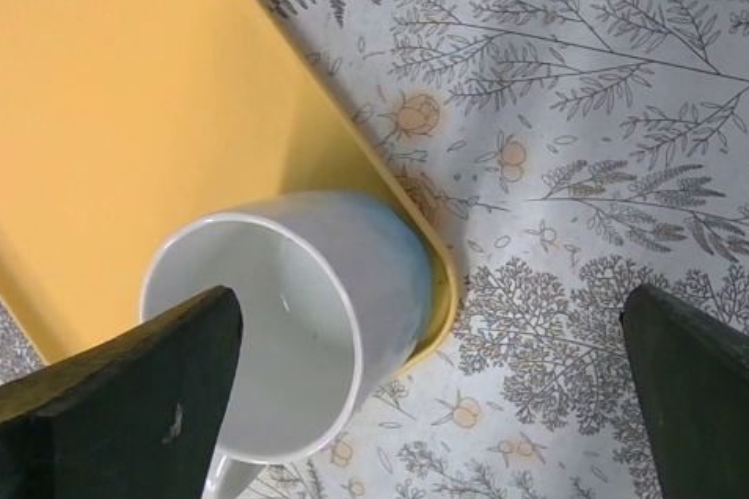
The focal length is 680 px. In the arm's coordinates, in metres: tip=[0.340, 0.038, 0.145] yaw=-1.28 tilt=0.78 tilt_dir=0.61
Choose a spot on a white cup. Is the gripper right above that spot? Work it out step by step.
White cup: pixel (275, 319)
Spot straight below the gripper: (536, 215)
Gap right in the picture ≈ -0.115 m
Gap up in the picture ≈ -0.050 m
Picture right, in the arm's axes = (cos(yaw), sin(yaw)) = (cos(-1.28), sin(-1.28)) = (0.287, -0.958)
Picture up, in the arm's axes = (-sin(yaw), cos(yaw)) = (0.958, 0.287)
Move = gap right × picture right + gap up × picture up = -0.115 × (0.287, -0.958) + (-0.050) × (0.958, 0.287) = (-0.081, 0.096) m
Goal = tip + move = (0.340, 0.038) + (-0.081, 0.096) = (0.259, 0.134) m
Distance to move = √((-0.081)² + 0.096²) = 0.126 m
Lined up (within 0.02 m)? 0.126 ≥ 0.02, so no
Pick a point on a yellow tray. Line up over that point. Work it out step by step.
Yellow tray: pixel (77, 71)
Spot straight below the gripper: (536, 215)
Gap right in the picture ≈ -0.230 m
Gap up in the picture ≈ 0.065 m
Picture right, in the arm's axes = (cos(yaw), sin(yaw)) = (cos(-1.28), sin(-1.28)) = (0.287, -0.958)
Picture up, in the arm's axes = (-sin(yaw), cos(yaw)) = (0.958, 0.287)
Move = gap right × picture right + gap up × picture up = -0.230 × (0.287, -0.958) + 0.065 × (0.958, 0.287) = (-0.004, 0.239) m
Goal = tip + move = (0.340, 0.038) + (-0.004, 0.239) = (0.336, 0.277) m
Distance to move = √((-0.004)² + 0.239²) = 0.239 m
Lined up before the move (within 0.02 m)? 0.239 ≥ 0.02, so no
